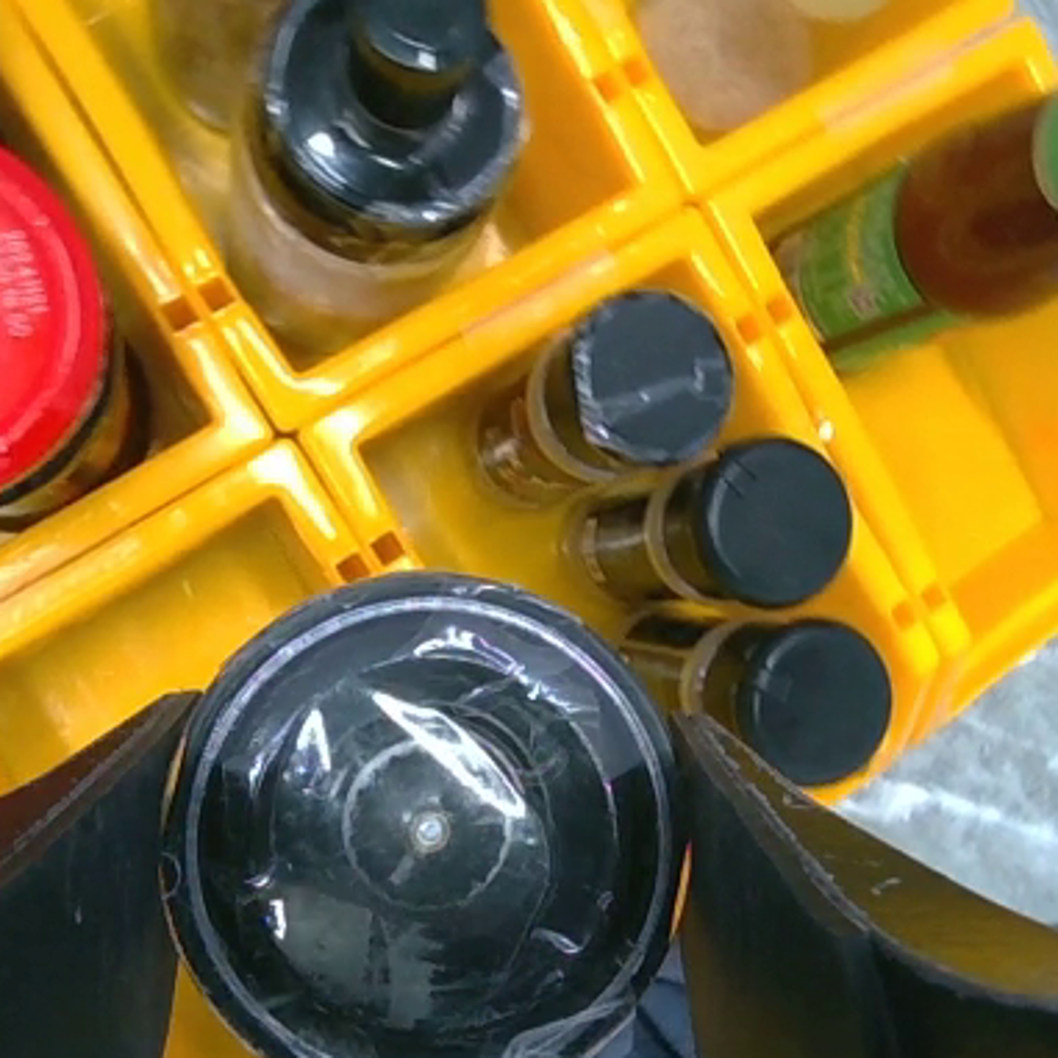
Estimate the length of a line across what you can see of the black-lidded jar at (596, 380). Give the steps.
Real span ≈ 3.4 cm
Endpoints: (579, 324), (624, 473)
Apparent span = sqrt((624 - 579)^2 + (473 - 324)^2) = 156 px
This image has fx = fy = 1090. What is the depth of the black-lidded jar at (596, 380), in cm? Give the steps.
Distance = focal length * real span / apparent span = 1090 * 3.4 / 156 = 23.8 cm
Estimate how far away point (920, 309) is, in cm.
29.3
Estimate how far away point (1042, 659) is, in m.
0.40
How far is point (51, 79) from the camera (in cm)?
23.9
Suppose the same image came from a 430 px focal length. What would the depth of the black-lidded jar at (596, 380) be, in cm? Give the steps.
Distance = focal length * real span / apparent span = 430 * 3.4 / 156 = 9.4 cm
